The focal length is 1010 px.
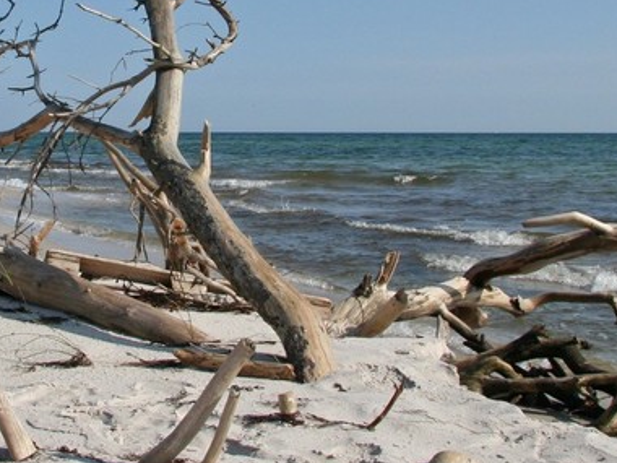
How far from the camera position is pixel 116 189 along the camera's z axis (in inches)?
886

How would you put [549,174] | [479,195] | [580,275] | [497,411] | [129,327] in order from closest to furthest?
[497,411] < [129,327] < [580,275] < [479,195] < [549,174]

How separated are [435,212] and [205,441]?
15266 mm

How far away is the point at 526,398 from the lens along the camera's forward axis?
18.8 feet

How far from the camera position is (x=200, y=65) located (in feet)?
17.7

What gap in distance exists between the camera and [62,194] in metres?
20.3

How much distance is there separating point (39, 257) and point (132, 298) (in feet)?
3.04

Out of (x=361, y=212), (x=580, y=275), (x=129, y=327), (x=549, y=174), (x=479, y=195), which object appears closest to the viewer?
(x=129, y=327)

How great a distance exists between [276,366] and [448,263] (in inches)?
279

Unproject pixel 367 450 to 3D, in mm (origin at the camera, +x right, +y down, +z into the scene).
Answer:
(218, 861, 4207)

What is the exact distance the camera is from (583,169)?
112 ft

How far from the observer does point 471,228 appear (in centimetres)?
1646

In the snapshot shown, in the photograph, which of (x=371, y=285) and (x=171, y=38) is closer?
(x=171, y=38)

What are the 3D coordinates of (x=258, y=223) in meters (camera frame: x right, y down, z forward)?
(-0.79, -0.13, 15.93)

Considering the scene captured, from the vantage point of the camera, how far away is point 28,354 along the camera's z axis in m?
5.56

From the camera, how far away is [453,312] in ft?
21.5

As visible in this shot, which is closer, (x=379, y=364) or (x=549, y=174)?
(x=379, y=364)

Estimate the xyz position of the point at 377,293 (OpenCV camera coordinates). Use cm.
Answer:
(41, 38, 657)

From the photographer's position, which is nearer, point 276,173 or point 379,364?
point 379,364

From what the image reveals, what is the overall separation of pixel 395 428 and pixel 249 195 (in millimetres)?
17613

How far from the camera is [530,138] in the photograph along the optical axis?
7400 cm

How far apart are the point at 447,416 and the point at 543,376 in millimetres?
1117

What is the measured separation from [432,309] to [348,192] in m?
17.6
